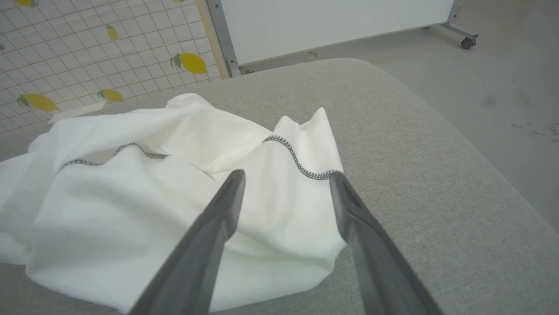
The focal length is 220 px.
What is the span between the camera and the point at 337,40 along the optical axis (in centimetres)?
104.5

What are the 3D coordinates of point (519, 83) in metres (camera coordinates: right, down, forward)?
(0.986, -0.300, 0.835)

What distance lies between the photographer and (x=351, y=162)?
0.24 m

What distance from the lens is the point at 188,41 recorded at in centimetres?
73.9

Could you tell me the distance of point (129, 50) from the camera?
71.7 centimetres

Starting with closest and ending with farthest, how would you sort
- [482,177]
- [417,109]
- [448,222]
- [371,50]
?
[448,222] → [482,177] → [417,109] → [371,50]

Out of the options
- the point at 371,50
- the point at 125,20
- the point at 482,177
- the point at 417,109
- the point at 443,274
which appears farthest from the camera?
the point at 371,50

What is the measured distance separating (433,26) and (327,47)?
687 mm

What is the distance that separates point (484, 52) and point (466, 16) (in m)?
0.48

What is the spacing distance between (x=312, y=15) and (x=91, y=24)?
2.695ft

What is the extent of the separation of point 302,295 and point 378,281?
11.9 cm

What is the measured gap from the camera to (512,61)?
0.93 meters

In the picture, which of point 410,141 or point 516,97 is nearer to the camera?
point 410,141

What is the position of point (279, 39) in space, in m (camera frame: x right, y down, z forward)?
(0.001, -0.538, 0.982)

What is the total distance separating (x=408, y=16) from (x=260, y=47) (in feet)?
2.45

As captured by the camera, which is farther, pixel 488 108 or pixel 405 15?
pixel 405 15

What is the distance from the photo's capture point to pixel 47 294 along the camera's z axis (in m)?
0.16

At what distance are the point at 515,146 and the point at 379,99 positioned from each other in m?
0.69

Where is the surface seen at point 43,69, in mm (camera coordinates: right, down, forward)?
(-806, -296, 687)

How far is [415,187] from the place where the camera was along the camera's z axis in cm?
21.5

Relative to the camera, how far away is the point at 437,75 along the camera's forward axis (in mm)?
937

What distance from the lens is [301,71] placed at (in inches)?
14.92
